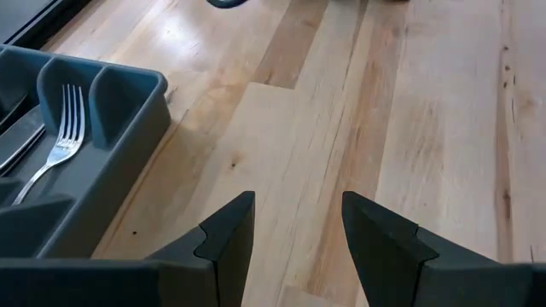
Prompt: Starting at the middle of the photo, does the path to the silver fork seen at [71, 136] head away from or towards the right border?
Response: Away from

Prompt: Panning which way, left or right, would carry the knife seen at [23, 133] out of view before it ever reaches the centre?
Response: Right

